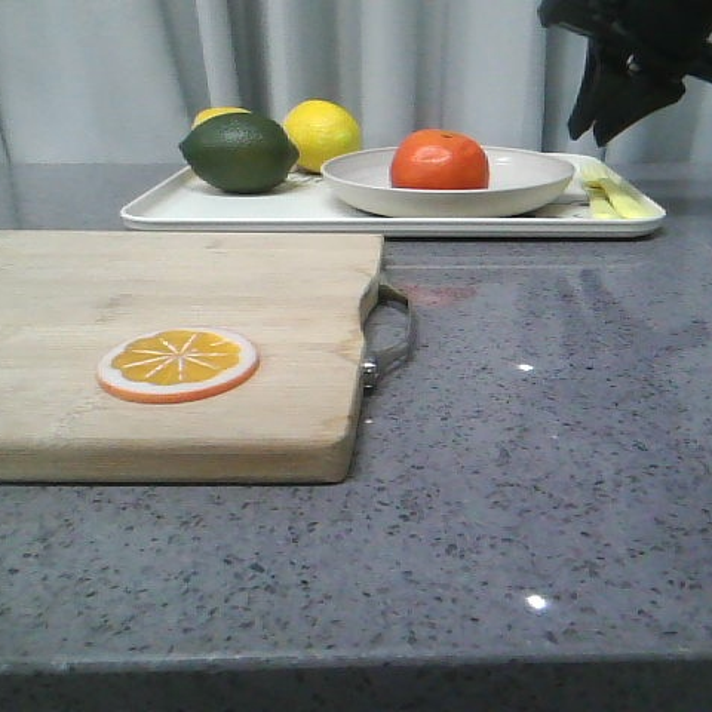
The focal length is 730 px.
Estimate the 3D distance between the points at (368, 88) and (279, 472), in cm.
59.3
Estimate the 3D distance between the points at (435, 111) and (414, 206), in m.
0.367
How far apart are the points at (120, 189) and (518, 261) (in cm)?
47.9
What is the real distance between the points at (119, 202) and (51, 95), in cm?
12.2
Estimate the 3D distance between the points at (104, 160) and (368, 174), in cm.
30.8
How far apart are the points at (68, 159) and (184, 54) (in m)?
0.165
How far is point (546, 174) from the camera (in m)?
0.605
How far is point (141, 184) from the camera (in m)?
0.759
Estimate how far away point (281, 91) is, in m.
0.745
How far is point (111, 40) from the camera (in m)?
0.697
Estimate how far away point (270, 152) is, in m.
0.579
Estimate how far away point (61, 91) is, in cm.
73.9
